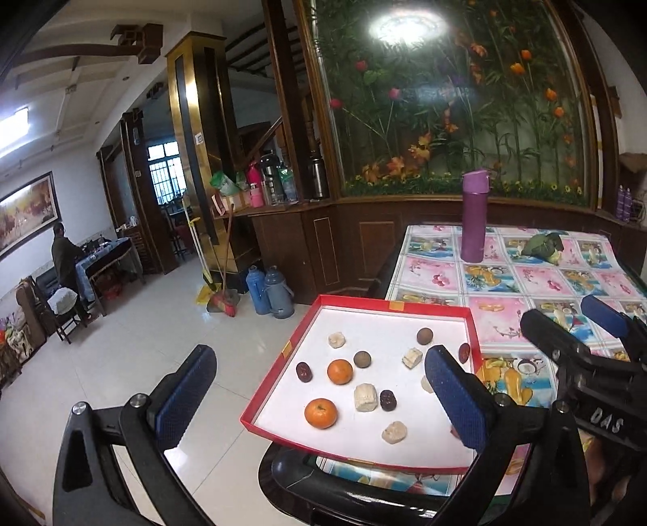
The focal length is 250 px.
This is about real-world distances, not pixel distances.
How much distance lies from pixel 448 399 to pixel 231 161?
2.294 m

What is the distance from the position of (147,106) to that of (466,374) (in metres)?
3.935

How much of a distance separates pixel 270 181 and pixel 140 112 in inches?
102.83

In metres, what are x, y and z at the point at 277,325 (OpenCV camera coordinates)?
(-0.309, 0.363, 1.718)

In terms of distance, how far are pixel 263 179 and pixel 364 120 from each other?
0.879 m

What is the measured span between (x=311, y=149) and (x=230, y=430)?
1827 mm

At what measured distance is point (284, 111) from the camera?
1.369 metres

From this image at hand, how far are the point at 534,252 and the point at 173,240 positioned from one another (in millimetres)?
4117

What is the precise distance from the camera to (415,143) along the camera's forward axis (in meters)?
1.233

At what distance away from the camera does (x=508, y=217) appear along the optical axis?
110.9cm

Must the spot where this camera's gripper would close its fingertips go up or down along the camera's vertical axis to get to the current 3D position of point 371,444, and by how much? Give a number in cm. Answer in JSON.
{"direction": "down", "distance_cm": 14.3}

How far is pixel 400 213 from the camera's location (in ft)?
4.625

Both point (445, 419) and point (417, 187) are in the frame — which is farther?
point (417, 187)

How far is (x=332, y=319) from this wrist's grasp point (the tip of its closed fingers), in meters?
0.287

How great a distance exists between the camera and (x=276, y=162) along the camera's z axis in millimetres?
1720

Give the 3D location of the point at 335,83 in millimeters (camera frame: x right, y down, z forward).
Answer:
(89, -1210, 1253)

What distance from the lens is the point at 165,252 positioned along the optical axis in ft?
10.357

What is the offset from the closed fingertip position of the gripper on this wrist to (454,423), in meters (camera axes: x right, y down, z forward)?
(0.050, 0.021, -0.059)

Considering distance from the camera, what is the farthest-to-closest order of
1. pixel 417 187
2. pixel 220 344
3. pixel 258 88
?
pixel 258 88, pixel 220 344, pixel 417 187

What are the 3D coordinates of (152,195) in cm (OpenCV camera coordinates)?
(-237.3, -110.1, 280.2)

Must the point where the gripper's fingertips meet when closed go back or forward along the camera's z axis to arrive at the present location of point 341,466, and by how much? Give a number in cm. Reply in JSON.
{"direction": "forward", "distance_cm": 7.0}

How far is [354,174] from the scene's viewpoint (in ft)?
4.956

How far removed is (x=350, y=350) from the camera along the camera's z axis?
1.124 ft

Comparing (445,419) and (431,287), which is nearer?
(445,419)

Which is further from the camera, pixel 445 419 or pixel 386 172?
pixel 386 172

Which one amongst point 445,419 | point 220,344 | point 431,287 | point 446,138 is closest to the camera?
point 445,419

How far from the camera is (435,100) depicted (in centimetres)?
104.8
